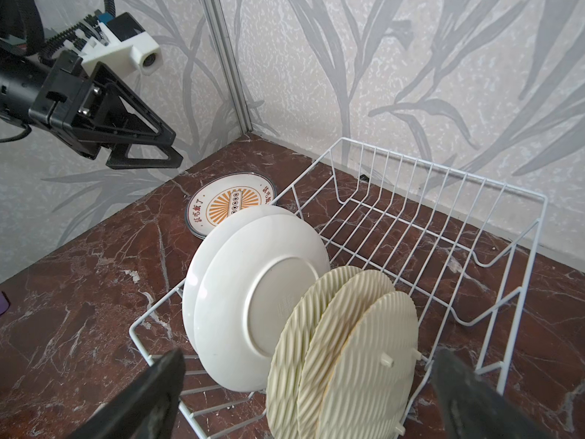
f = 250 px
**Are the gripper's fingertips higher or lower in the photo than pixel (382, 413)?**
higher

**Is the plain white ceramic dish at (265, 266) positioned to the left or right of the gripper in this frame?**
left

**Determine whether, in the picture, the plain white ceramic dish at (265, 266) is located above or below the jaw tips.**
above

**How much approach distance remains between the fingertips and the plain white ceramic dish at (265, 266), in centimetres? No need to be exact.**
16 centimetres

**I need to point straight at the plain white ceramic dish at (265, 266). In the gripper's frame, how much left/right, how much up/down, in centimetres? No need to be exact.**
left: 5 centimetres, then down: 8 centimetres

